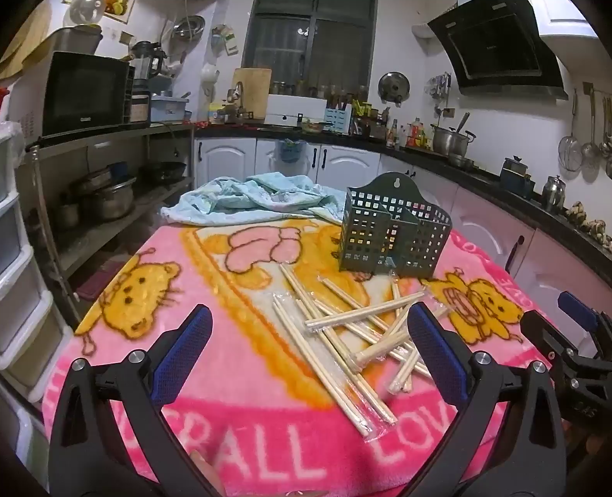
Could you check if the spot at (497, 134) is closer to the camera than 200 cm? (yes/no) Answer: Yes
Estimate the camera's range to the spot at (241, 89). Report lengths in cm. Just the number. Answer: 149.6
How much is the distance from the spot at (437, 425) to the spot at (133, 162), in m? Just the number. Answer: 1.761
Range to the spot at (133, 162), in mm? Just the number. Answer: 1172
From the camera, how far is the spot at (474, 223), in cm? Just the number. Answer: 66.2
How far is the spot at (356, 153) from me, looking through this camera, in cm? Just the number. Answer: 146.2
